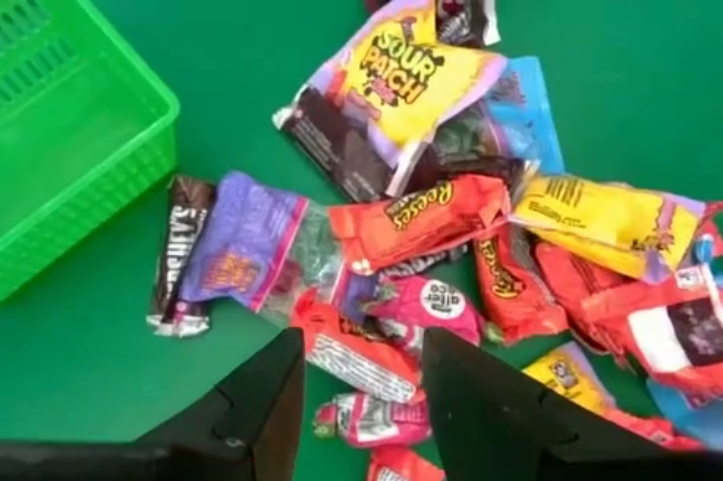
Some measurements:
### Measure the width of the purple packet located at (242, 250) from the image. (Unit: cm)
4.2 centimetres.

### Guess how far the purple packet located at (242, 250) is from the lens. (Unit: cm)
23.2 centimetres.

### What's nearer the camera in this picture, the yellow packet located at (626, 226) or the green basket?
The yellow packet.

